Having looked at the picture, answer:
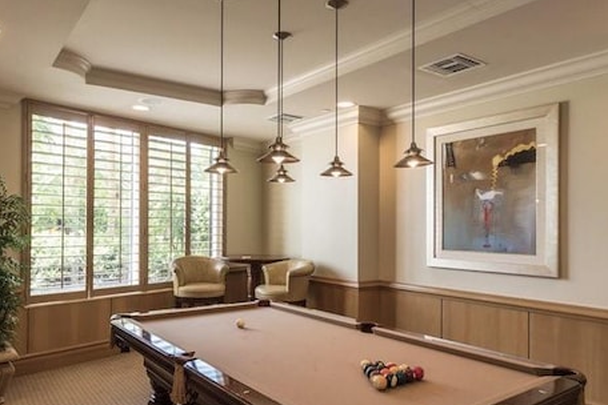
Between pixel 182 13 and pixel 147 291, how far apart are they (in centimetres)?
351

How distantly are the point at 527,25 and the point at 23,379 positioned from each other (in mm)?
5187

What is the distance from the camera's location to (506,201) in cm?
408

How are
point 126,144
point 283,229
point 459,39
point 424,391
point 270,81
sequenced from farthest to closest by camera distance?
point 283,229 → point 126,144 → point 270,81 → point 459,39 → point 424,391

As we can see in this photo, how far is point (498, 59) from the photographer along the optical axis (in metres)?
3.57

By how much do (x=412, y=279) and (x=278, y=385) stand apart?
10.8ft

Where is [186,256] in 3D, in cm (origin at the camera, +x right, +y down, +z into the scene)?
(-151, 69, 572)

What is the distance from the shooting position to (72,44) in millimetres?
3592

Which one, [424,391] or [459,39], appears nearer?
[424,391]

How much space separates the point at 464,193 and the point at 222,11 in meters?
2.75

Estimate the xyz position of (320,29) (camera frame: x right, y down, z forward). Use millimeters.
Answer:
(117, -1241, 3320)

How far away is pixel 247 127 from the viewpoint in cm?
599

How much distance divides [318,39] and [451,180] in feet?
6.51

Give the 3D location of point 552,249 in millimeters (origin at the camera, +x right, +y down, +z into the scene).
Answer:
(2024, 390, 3736)

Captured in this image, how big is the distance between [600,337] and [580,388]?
6.42 ft

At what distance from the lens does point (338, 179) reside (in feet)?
17.5

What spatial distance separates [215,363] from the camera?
7.07 feet

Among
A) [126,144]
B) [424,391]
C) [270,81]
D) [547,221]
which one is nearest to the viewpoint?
[424,391]

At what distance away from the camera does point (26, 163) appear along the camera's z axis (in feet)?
15.0

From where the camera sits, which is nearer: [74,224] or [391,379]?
[391,379]

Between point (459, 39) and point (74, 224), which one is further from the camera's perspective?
point (74, 224)

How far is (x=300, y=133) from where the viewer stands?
231 inches

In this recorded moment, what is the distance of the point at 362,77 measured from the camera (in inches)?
159
